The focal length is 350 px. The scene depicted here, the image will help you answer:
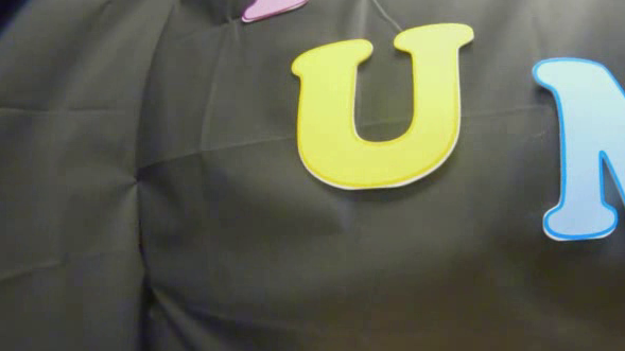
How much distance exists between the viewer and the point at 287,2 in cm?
76.8

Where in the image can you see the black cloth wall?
(79, 216)

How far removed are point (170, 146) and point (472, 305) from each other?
0.808 m

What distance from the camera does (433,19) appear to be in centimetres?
57.8

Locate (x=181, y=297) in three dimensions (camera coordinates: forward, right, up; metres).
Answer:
(0.773, -0.355, -0.314)

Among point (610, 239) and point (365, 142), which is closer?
point (610, 239)

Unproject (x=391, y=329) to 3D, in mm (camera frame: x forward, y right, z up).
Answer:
(527, 124, -305)

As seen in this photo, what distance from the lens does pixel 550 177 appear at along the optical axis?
1.427 feet

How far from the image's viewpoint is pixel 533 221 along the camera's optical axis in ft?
1.437

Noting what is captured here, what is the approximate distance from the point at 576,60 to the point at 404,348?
2.201 feet

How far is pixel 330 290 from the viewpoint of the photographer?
23.05 inches

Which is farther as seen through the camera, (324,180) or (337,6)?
(337,6)

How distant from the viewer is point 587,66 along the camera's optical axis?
0.420 metres

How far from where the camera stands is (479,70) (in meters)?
0.519

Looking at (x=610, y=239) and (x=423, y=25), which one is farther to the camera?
(x=423, y=25)

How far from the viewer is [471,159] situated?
501 millimetres

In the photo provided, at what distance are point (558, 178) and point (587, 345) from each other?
0.339 meters

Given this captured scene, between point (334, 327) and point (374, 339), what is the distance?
0.262ft
